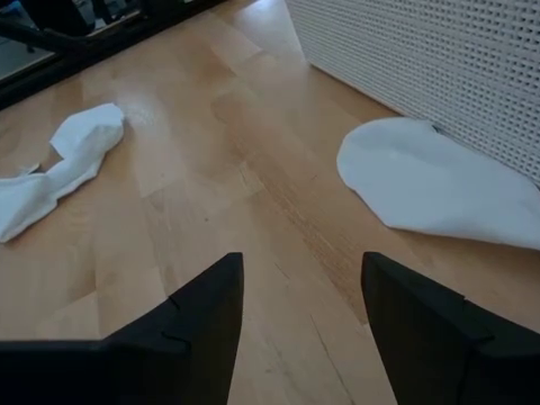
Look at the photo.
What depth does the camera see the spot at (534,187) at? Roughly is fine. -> About 175 millimeters.
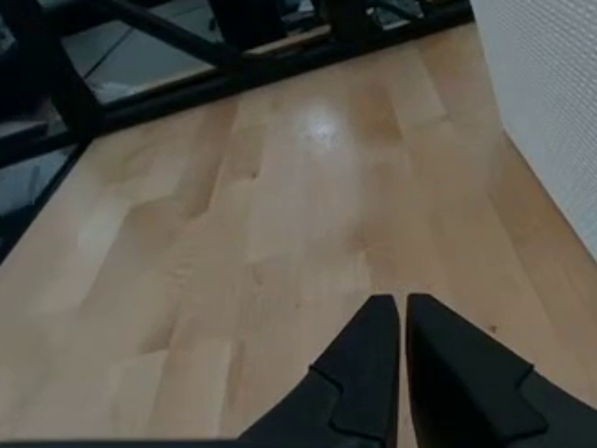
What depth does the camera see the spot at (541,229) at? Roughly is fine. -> About 338 millimeters.
